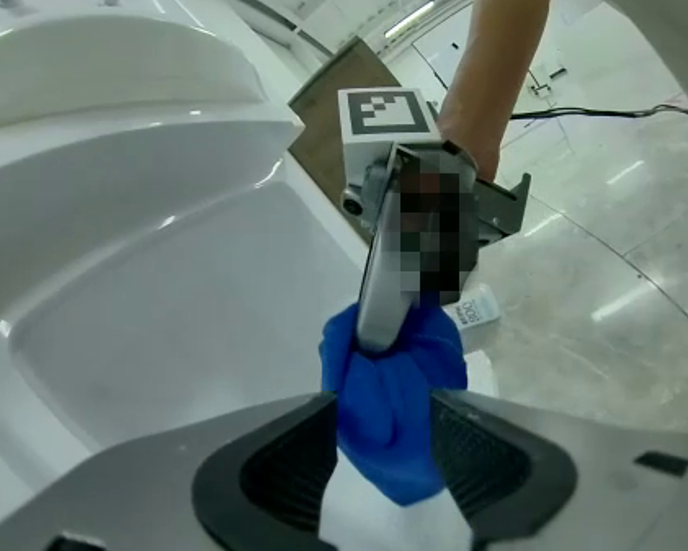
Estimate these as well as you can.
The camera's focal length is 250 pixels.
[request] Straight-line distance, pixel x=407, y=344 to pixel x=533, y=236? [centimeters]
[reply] 53.6 cm
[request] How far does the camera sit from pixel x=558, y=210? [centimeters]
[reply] It's roughly 45.8 cm from the lens.
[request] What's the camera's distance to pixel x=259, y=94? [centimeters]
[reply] Somewhere near 17.2 cm.
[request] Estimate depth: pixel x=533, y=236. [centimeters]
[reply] Looks like 46.5 cm.
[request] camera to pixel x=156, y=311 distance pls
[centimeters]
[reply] Somewhere near 23.1 cm.
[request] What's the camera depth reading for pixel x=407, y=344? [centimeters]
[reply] About 13.1 cm from the camera.
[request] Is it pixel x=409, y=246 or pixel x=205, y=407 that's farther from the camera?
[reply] pixel x=205, y=407
